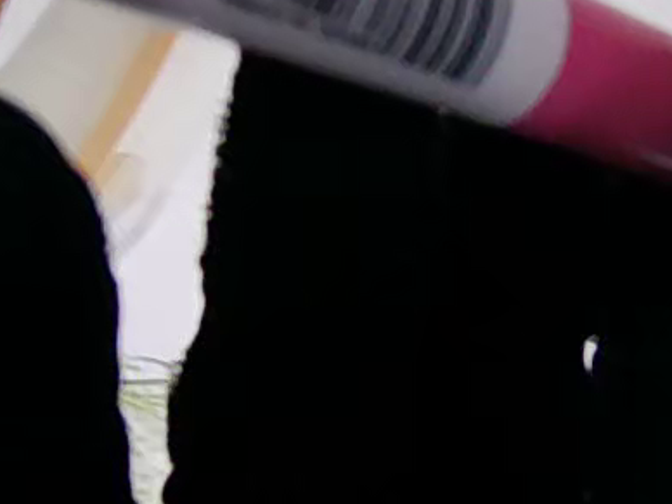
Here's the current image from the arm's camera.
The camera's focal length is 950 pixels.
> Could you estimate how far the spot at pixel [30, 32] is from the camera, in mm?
Close to 352 mm.
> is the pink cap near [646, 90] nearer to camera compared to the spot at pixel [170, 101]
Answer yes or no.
yes
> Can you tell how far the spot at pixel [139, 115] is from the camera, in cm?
That's 34.7 cm.
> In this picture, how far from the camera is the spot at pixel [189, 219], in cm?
I'd estimate 35.6 cm.
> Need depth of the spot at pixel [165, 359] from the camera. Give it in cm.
Somewhere near 38.0 cm.
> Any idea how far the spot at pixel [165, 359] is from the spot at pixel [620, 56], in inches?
About 12.9 in, straight-line.
